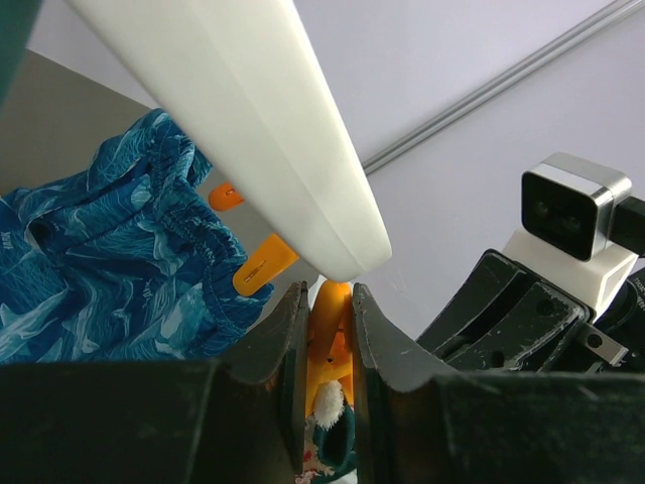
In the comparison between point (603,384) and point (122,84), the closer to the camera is point (603,384).
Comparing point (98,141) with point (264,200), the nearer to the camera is point (264,200).
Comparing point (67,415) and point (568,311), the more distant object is point (568,311).
